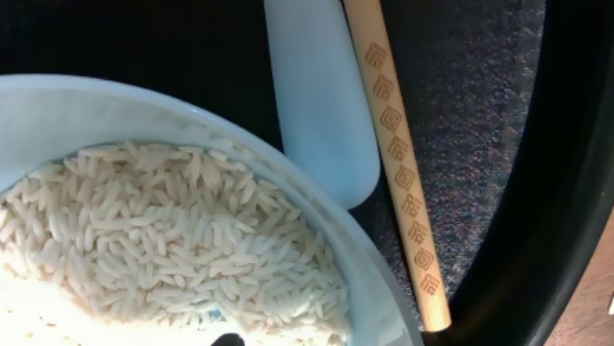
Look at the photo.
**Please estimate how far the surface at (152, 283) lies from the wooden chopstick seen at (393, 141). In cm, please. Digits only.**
6.5

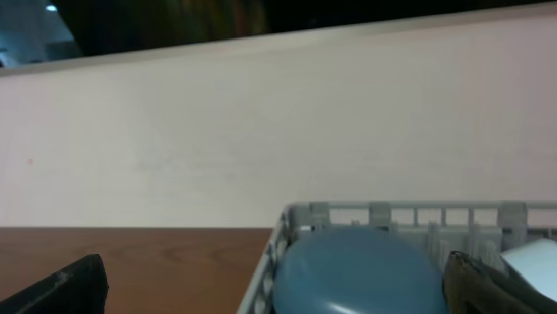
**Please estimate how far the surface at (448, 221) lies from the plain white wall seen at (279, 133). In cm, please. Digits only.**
32.3

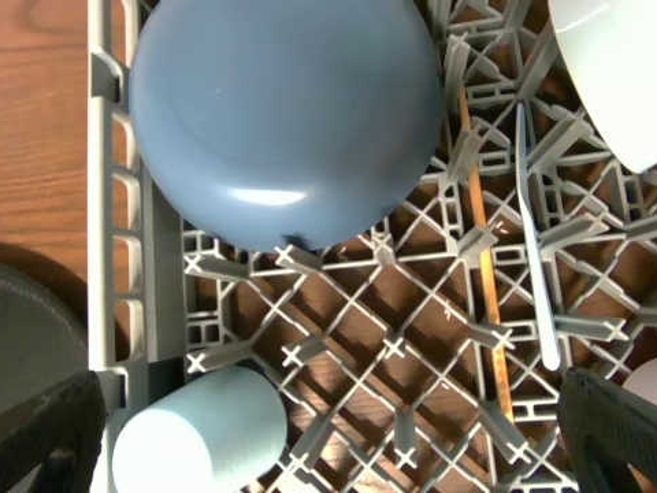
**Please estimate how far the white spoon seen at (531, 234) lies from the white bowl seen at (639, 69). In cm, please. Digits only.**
10.3

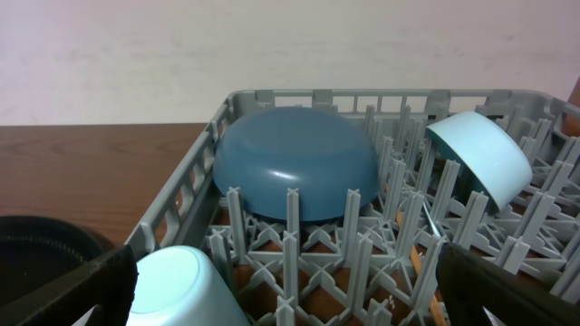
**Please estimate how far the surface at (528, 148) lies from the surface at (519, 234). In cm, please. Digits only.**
16.2

